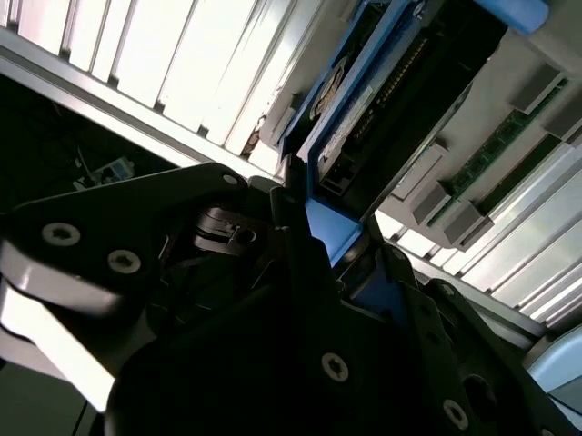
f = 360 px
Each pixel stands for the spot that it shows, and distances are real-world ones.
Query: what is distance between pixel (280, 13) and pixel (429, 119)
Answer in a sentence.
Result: Pixel (280, 13) and pixel (429, 119) sit about 18.1 centimetres from each other.
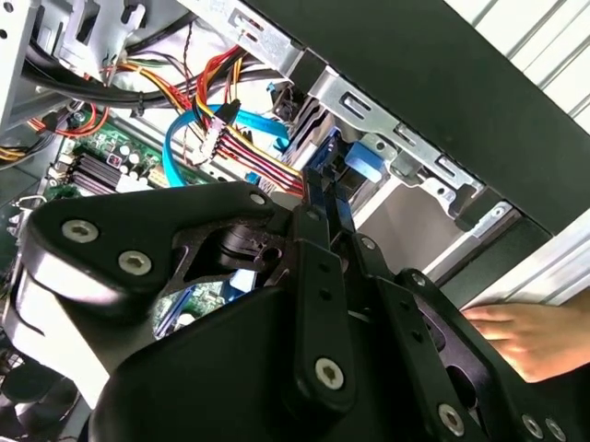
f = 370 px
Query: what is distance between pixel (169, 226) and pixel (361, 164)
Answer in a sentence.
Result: Pixel (169, 226) and pixel (361, 164) sit about 9.3 centimetres from each other.
